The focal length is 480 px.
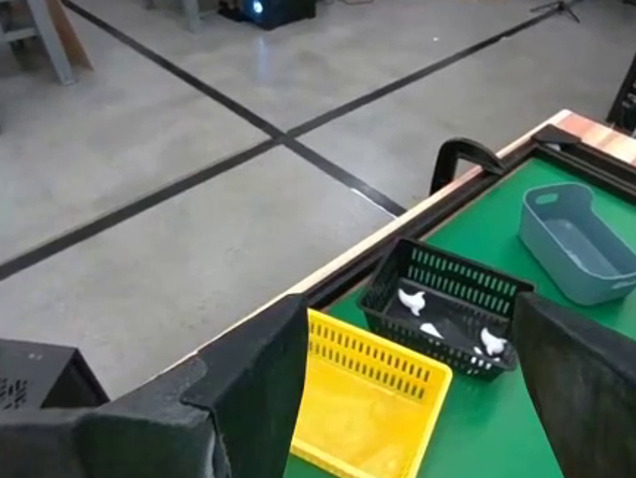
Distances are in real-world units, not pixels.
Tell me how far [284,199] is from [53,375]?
49.30 inches

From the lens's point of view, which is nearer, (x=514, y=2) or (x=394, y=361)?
(x=394, y=361)

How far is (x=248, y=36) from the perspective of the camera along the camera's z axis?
122.53 inches

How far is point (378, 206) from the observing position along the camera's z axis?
6.186 ft

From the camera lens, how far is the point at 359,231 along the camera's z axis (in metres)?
1.788

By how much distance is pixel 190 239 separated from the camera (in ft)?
5.709

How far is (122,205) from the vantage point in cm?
186.4

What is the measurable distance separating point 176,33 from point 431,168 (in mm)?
1985

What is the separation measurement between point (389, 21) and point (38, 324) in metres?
2.962

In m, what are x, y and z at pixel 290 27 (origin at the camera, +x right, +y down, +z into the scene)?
(-0.183, -1.440, 3.244)

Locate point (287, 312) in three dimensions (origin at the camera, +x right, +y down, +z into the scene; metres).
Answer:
(-0.006, 0.014, 0.094)

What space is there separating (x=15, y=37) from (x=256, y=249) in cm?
178.1

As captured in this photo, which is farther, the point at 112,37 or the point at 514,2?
the point at 514,2

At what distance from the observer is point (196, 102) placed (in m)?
2.459

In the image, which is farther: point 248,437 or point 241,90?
point 241,90

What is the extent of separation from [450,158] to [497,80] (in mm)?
2407

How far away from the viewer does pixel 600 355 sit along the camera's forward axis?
6.9 cm

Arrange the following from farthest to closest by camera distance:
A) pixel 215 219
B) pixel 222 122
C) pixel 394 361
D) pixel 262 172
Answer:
pixel 222 122, pixel 262 172, pixel 215 219, pixel 394 361

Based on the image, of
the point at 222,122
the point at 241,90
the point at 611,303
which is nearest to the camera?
the point at 611,303

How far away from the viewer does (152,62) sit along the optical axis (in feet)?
9.067

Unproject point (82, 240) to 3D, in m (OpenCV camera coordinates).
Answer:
(-0.807, 0.004, 1.730)

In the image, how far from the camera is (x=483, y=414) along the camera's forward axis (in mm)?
426

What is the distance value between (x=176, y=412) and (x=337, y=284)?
0.470m
